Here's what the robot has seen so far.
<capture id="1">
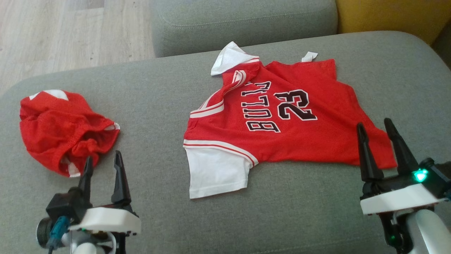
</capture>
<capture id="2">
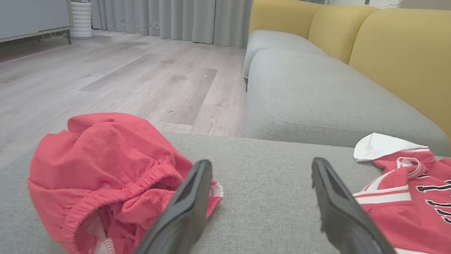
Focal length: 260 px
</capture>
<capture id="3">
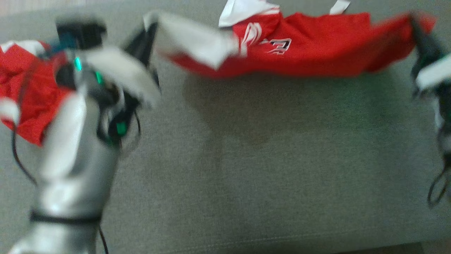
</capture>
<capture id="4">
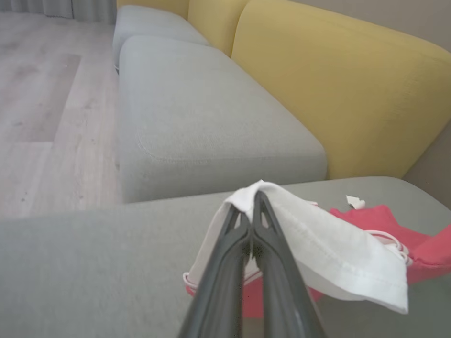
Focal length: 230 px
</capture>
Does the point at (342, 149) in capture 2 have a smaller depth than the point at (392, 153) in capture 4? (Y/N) Y
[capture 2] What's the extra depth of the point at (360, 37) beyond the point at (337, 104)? About 751 mm
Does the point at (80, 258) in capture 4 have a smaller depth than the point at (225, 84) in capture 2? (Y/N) Y
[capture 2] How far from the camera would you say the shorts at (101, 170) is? About 236 mm
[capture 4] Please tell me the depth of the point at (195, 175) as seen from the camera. About 535 mm
